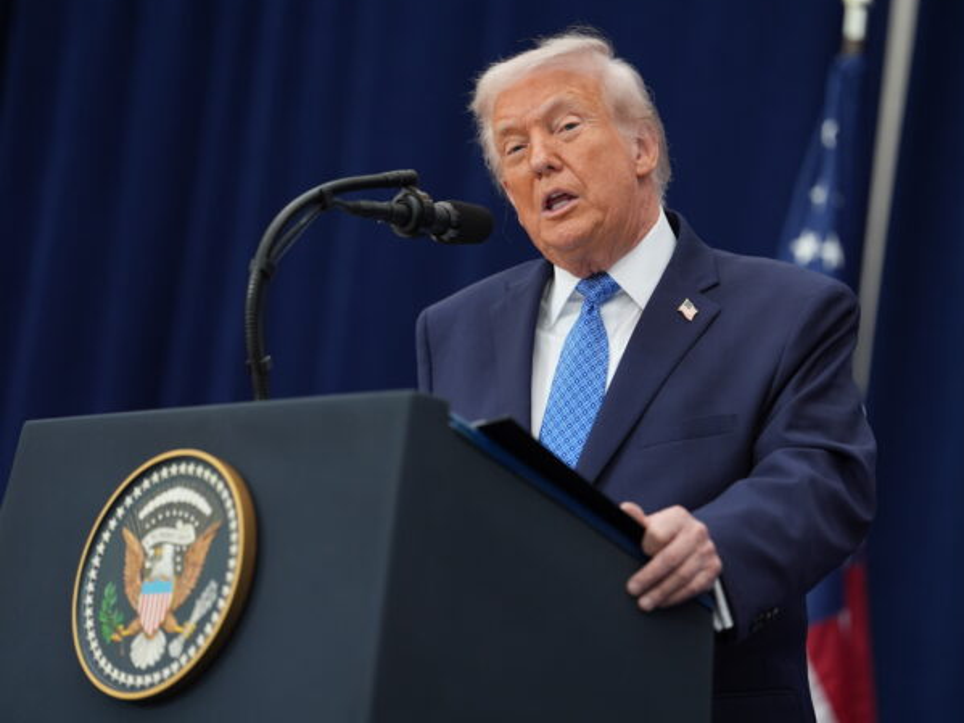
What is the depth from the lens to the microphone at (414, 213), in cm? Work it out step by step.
Opposite edges: (338, 200), (485, 241)
True size across the line of sight ~ 16.9 cm
Size in pixels = sqrt((485 - 338)**2 + (241 - 200)**2) = 153 px
Focal length ~ 4660 px
Distance = focal length * true size / size in pixels = 4660 * 16.9 / 153 = 514.7 cm
